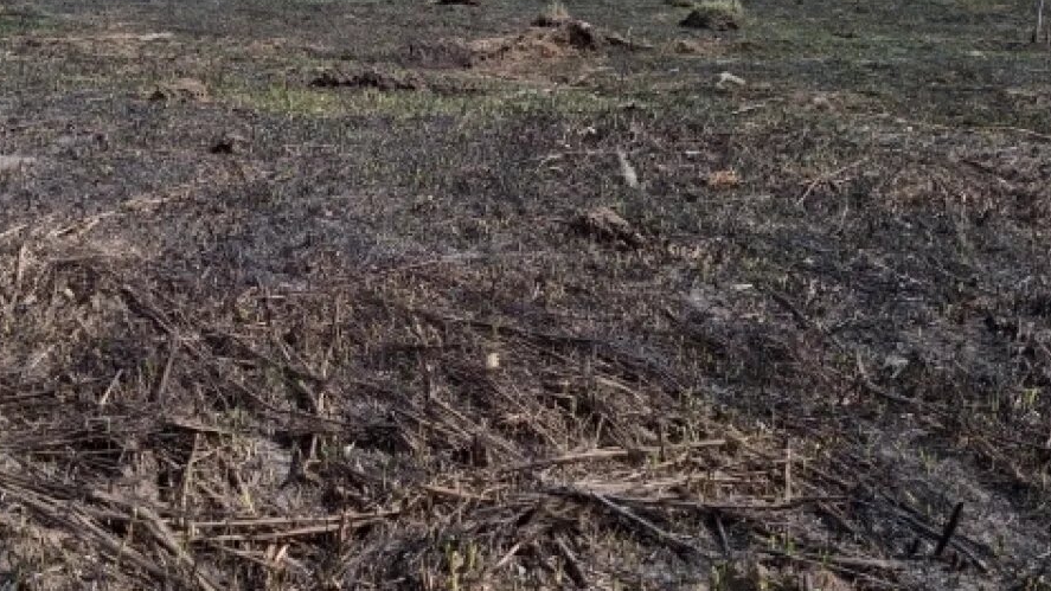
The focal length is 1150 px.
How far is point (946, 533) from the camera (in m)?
3.30
